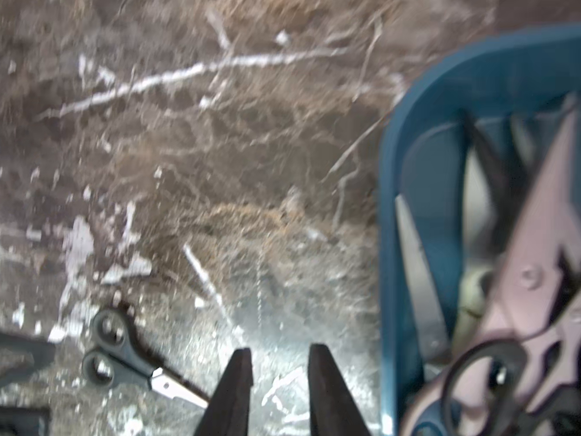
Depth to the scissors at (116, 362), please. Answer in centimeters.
23.2
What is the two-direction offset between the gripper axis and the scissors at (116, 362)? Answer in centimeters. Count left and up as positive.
(12.6, -12.4)
